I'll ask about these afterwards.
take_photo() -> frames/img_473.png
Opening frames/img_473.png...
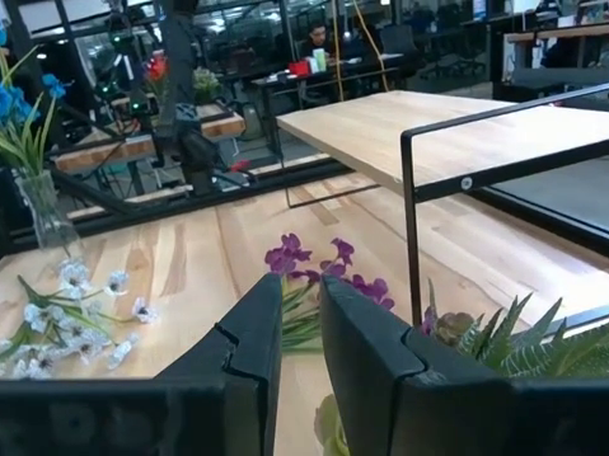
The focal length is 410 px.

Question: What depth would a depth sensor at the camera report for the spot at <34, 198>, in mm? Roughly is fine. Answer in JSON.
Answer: {"result_mm": 548}

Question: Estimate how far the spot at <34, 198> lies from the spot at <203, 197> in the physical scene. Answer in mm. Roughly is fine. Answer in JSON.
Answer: {"result_mm": 273}

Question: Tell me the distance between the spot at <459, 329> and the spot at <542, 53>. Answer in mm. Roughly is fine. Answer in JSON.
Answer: {"result_mm": 4202}

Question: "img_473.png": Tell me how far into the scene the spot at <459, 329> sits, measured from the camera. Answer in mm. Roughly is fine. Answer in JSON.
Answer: {"result_mm": 198}

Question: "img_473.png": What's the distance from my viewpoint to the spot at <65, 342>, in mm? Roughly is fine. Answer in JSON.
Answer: {"result_mm": 393}

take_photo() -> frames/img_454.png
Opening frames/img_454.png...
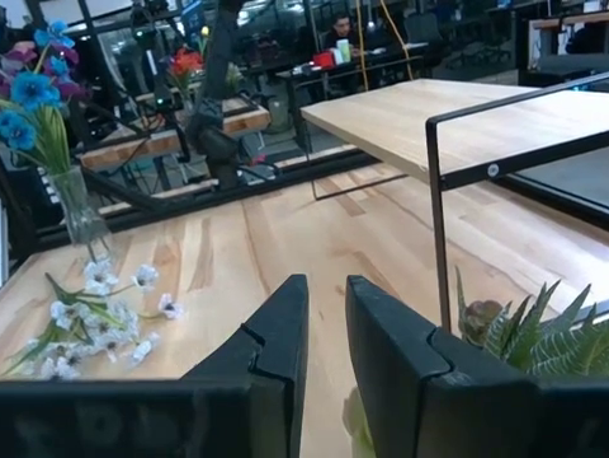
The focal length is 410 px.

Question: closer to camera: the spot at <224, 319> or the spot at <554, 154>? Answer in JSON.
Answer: {"result": "spot at <554, 154>"}

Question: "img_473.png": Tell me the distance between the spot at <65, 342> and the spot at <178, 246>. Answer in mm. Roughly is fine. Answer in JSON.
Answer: {"result_mm": 236}

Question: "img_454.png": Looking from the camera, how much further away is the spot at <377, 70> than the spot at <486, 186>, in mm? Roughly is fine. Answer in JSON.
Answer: {"result_mm": 3928}

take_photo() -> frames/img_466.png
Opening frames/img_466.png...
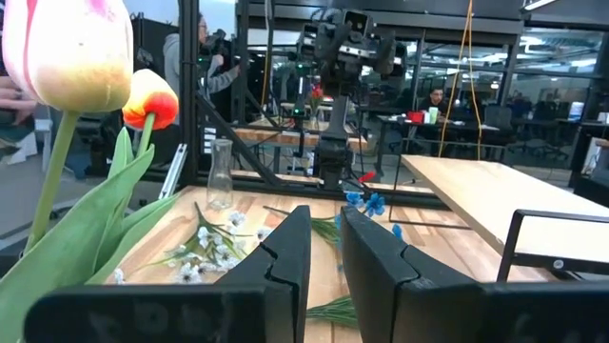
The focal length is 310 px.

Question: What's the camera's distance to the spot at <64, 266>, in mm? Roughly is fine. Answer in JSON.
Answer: {"result_mm": 129}

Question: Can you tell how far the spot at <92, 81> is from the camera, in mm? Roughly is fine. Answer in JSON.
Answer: {"result_mm": 99}

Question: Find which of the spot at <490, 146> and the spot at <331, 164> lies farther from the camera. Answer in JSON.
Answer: {"result": "spot at <490, 146>"}

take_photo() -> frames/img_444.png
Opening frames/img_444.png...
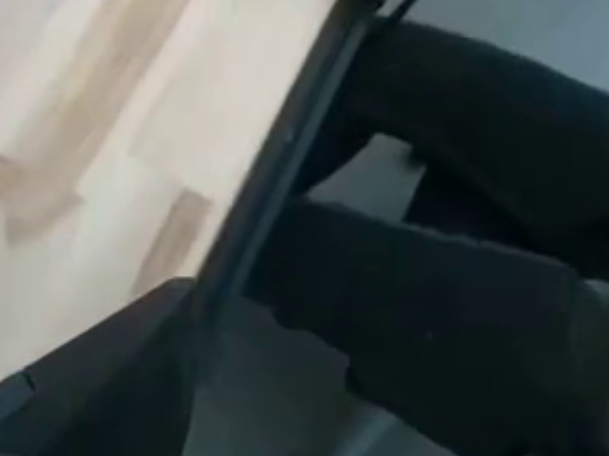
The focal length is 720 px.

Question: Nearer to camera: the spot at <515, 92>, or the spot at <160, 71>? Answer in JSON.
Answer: {"result": "spot at <160, 71>"}

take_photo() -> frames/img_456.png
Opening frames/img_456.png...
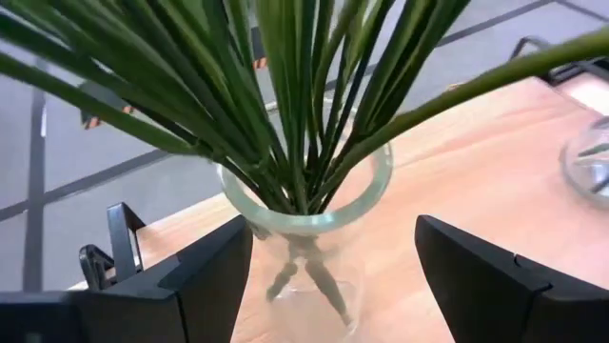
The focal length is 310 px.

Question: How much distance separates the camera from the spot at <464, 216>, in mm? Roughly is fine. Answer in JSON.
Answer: {"result_mm": 255}

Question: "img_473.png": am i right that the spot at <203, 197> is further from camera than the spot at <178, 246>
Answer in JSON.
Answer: {"result": true}

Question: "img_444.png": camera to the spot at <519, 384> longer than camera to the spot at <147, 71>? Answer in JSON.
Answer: {"result": true}

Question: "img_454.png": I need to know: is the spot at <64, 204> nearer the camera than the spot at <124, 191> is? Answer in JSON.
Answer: {"result": true}

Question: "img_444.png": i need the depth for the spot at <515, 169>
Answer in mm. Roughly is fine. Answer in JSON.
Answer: {"result_mm": 796}

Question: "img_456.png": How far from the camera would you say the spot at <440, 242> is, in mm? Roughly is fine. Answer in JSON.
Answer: {"result_mm": 89}

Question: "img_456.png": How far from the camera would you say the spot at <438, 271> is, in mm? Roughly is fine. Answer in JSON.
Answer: {"result_mm": 90}

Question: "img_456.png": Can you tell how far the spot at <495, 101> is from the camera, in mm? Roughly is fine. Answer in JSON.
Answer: {"result_mm": 340}

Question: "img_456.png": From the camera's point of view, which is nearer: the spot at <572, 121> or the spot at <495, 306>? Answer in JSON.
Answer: {"result": "spot at <495, 306>"}

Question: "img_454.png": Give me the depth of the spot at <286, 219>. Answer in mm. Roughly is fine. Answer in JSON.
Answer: {"result_mm": 631}

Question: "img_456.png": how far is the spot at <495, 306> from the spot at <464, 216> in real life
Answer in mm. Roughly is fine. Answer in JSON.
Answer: {"result_mm": 207}

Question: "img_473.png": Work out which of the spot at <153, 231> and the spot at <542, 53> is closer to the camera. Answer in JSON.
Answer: {"result": "spot at <153, 231>"}

